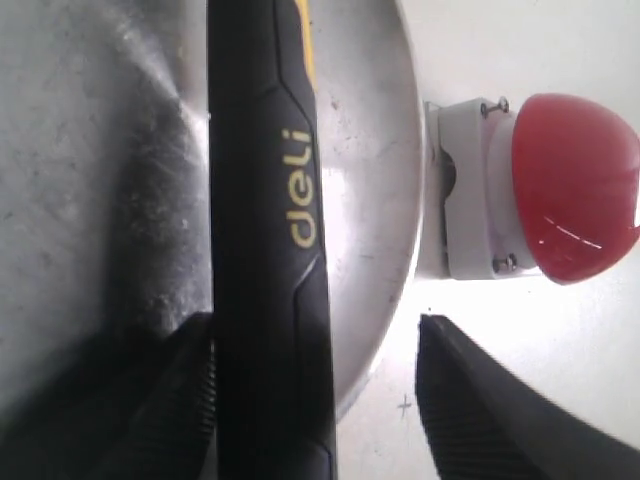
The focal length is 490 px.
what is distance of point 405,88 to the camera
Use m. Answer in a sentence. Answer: The depth of point 405,88 is 0.19 m.
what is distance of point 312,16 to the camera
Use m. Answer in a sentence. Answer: The depth of point 312,16 is 0.17 m.
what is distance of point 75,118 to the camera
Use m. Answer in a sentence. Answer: The depth of point 75,118 is 0.11 m.
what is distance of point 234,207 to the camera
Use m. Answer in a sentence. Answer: The depth of point 234,207 is 0.10 m.
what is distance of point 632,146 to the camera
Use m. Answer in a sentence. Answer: The depth of point 632,146 is 0.21 m.
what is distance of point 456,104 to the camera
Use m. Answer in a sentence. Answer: The depth of point 456,104 is 0.23 m.
